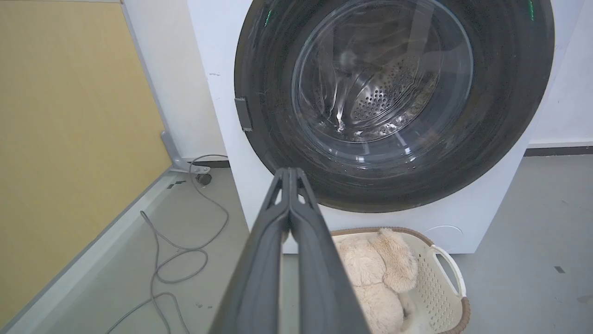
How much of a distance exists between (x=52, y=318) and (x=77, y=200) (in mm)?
337

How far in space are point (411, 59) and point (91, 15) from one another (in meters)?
0.957

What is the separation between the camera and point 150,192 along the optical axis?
1018 mm

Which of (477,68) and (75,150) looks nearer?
(477,68)

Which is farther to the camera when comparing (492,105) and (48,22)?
(48,22)

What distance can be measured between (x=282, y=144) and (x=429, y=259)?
1.354 ft

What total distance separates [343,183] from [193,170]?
2.873 feet

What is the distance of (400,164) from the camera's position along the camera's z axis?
458 mm

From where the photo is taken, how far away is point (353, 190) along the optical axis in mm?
472

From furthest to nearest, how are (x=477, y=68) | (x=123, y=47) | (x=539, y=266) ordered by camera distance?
(x=123, y=47), (x=539, y=266), (x=477, y=68)

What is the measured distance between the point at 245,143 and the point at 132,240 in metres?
0.693

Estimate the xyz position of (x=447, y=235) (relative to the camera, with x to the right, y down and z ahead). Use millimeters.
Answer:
(386, 189, 561)

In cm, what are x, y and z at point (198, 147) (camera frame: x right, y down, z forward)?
(-47.7, -6.6, 113.2)

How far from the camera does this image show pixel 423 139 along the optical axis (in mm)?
450

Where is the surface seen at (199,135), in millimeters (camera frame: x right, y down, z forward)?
(-458, -120, 1097)

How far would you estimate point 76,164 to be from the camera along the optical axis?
674 millimetres

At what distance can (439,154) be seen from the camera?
0.430 m

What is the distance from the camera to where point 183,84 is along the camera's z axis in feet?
3.163

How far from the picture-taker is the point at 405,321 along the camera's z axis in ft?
1.532

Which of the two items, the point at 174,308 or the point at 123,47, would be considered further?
the point at 123,47

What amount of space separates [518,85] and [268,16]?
15.44 inches

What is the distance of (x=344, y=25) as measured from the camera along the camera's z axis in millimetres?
364

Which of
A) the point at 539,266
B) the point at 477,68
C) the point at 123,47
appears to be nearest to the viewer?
the point at 477,68
